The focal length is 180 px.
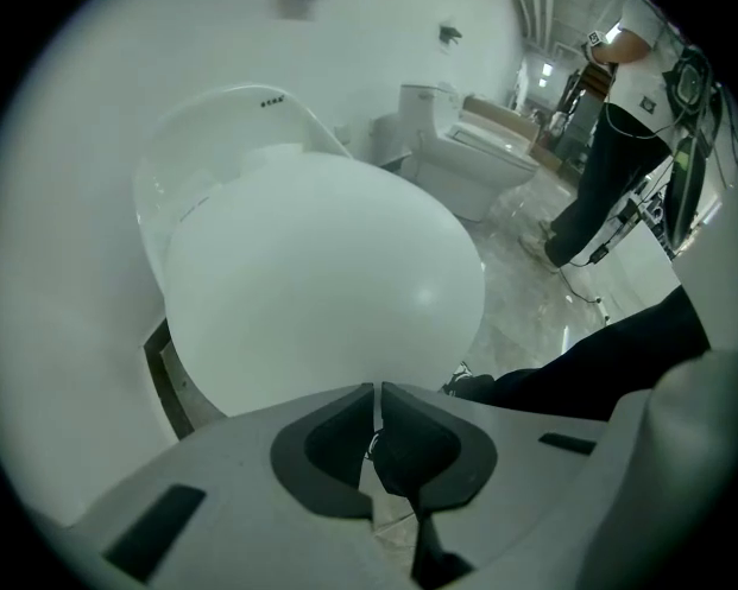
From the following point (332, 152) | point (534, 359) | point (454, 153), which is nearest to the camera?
point (332, 152)

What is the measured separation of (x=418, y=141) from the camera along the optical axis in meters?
0.687

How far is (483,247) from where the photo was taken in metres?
0.821

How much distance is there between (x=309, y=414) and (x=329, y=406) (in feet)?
0.039

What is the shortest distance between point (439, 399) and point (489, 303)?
2.410 feet

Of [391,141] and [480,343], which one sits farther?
[391,141]

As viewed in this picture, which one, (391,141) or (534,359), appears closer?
(534,359)

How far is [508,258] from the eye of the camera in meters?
0.793

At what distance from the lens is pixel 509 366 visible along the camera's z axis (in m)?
0.532

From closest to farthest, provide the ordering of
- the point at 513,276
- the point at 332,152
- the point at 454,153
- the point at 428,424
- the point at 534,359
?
the point at 428,424, the point at 332,152, the point at 534,359, the point at 454,153, the point at 513,276

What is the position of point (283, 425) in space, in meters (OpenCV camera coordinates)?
(-0.036, 0.055, 0.062)

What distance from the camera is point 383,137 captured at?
0.872 m

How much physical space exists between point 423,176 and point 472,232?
40.8 cm

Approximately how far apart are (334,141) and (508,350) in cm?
83.6

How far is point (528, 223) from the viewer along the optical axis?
0.985 metres

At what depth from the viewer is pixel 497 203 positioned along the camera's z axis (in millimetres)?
1061

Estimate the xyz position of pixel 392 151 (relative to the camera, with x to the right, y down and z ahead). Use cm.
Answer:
(15.7, -97.2, 102.0)

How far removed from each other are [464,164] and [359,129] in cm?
54.6

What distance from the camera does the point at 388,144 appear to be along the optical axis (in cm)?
94.3

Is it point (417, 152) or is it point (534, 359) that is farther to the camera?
point (417, 152)

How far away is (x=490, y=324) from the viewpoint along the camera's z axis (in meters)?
0.612

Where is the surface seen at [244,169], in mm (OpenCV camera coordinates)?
(-245, -248, 270)

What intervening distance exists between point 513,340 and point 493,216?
0.829 meters
